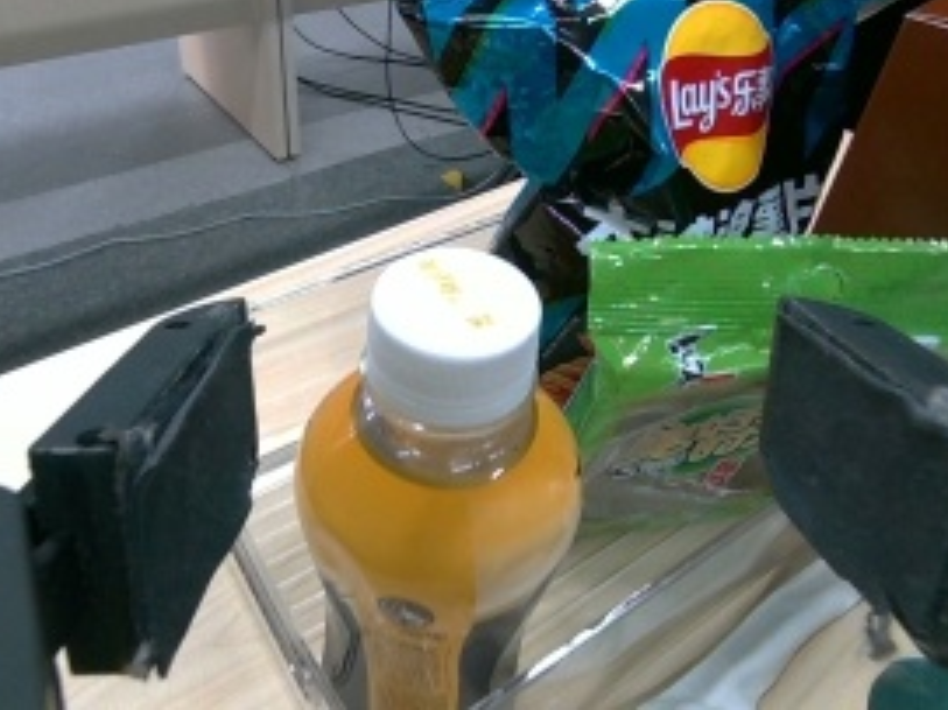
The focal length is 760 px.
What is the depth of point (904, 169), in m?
0.218
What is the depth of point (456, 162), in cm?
178.9
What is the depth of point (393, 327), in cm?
12.4
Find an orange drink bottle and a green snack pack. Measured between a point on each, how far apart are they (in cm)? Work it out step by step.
Orange drink bottle: at (442, 484), depth ~ 13.6 cm
Green snack pack: at (739, 379), depth ~ 18.7 cm
Difference in the image plane ~ 7.4 cm
Depth difference = 18.7 - 13.6 = 5.1 cm
Total distance = sqrt(difference in the image plane**2 + depth difference**2) = sqrt(7.4**2 + 5.1**2) = 9.0 cm
